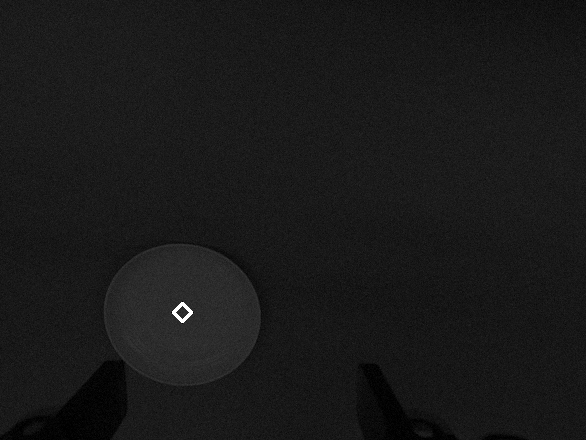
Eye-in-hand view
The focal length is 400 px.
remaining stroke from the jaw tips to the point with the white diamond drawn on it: 35.1 cm
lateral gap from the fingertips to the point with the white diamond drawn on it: Left 10.3 cm
